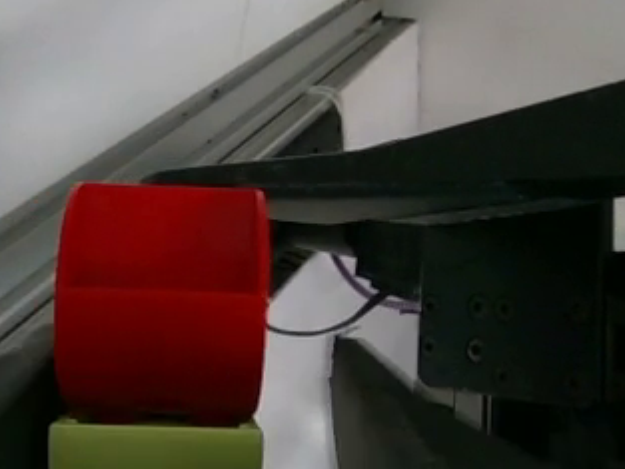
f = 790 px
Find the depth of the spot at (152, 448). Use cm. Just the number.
11.1

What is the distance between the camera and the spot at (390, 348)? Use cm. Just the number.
90.1

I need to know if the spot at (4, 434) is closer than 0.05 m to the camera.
no

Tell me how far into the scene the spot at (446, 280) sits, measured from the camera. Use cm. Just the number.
19.0

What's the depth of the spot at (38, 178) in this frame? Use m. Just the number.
0.360

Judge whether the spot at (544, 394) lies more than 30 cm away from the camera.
no

